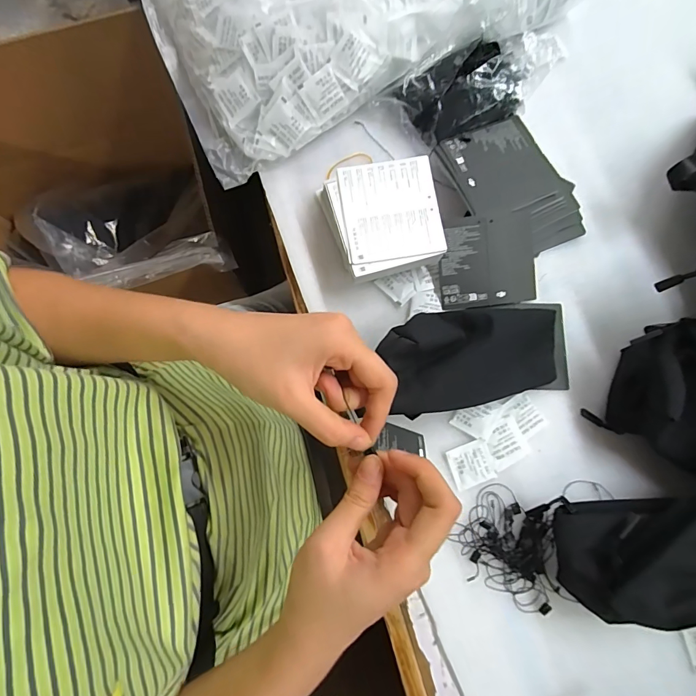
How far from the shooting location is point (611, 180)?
449 millimetres

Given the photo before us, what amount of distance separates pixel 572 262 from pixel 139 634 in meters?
0.489

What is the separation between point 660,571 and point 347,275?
365 mm

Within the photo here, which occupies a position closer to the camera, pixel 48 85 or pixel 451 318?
pixel 451 318

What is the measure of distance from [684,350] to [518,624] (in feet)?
0.911

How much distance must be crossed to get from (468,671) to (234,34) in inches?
25.30

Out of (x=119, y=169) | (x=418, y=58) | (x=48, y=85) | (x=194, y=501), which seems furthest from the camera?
(x=119, y=169)

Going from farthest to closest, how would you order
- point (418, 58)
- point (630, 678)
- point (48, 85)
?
point (48, 85) → point (418, 58) → point (630, 678)

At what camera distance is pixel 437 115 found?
1.394ft

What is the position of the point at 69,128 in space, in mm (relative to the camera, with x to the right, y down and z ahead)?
(-617, -486, 876)

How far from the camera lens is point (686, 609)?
30.8 centimetres

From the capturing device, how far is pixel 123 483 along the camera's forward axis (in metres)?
0.258

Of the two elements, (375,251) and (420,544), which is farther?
(375,251)

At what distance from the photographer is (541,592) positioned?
360 millimetres

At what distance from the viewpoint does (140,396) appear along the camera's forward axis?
285 millimetres

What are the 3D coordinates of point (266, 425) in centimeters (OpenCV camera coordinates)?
(-7.8, 7.4, 38.0)

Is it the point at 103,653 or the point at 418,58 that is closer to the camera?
the point at 103,653

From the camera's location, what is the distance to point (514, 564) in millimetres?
358

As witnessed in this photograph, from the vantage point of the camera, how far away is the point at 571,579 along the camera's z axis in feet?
1.076

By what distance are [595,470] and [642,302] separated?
0.186 meters

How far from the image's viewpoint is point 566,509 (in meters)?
0.335

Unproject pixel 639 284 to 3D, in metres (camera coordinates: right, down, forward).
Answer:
(0.313, -0.068, 0.425)

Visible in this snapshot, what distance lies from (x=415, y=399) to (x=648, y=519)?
218 millimetres
